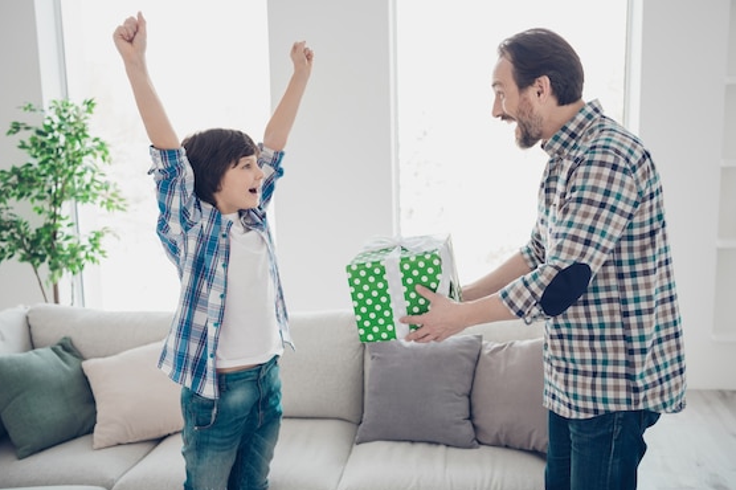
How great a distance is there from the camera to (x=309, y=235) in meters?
3.86

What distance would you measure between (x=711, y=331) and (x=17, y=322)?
11.1ft

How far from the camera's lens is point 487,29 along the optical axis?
382 centimetres

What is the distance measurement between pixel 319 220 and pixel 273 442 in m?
2.15

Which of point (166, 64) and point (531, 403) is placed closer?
point (531, 403)

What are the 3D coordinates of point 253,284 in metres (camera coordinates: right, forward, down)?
(-0.29, 1.67, 0.10)

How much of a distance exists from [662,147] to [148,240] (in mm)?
3127

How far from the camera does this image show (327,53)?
3703mm

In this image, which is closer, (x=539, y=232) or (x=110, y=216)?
(x=539, y=232)

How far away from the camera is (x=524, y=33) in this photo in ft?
4.95

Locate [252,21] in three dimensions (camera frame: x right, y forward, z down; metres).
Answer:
(-0.70, 3.96, -1.34)

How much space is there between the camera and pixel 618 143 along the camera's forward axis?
1.33 meters

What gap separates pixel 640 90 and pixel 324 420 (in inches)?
96.8

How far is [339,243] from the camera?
3.84 metres

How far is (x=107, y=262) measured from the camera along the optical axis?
14.1ft

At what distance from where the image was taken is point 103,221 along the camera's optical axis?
4.31 m

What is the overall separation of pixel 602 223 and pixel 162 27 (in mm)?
3465

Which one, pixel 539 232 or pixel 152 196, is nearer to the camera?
pixel 539 232

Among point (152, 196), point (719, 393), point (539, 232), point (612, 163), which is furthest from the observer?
point (152, 196)

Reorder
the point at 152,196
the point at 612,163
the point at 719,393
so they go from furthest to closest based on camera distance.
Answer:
1. the point at 152,196
2. the point at 719,393
3. the point at 612,163

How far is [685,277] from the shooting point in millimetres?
3597

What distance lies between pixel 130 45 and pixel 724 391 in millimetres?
3503

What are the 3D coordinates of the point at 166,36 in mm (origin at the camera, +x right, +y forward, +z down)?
(-1233, 4019, -1273)
